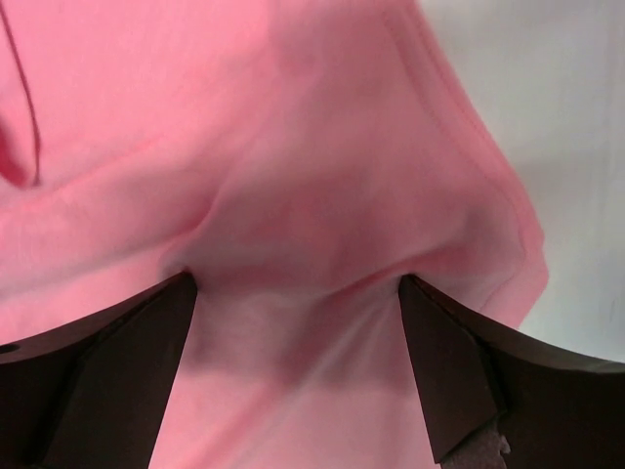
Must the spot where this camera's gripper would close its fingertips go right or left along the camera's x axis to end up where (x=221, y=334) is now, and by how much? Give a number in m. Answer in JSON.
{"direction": "left", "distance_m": 0.030}

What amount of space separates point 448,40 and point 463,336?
0.279 ft

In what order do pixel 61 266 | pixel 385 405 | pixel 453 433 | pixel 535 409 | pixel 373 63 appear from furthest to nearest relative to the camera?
pixel 385 405 > pixel 61 266 > pixel 373 63 > pixel 453 433 > pixel 535 409

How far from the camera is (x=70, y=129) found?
0.404 ft

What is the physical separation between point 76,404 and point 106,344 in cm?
1.4

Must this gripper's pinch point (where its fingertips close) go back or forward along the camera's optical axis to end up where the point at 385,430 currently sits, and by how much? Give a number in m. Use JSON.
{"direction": "forward", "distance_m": 0.021}

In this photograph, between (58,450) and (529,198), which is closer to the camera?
(58,450)

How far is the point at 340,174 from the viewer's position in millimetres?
128

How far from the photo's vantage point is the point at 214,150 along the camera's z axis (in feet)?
0.413

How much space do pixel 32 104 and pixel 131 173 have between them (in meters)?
0.036

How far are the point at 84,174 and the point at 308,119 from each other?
0.258 ft

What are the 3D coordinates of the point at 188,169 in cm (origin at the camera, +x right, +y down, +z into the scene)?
(-4.1, -2.4, 12.7)

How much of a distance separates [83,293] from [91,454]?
0.079 meters

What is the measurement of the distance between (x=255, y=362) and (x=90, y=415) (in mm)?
79

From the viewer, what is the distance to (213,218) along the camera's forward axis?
132mm

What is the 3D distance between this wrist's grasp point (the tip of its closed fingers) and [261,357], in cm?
3.4

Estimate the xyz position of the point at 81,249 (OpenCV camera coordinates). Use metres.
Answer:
(-0.083, 0.003, 0.136)

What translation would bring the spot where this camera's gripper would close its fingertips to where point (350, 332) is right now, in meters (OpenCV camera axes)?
(0.021, 0.020, 0.001)

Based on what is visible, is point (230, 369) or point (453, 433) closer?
point (453, 433)

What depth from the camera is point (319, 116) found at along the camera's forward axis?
121 millimetres

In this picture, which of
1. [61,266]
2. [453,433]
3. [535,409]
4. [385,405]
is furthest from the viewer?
[385,405]

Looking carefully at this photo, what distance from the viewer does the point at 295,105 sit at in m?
0.120

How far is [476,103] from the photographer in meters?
0.120

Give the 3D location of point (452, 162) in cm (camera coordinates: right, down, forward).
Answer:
(4.7, -2.6, 12.7)

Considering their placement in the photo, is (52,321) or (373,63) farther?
(52,321)

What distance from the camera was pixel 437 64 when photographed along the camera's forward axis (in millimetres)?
116

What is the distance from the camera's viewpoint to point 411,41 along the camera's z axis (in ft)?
0.372
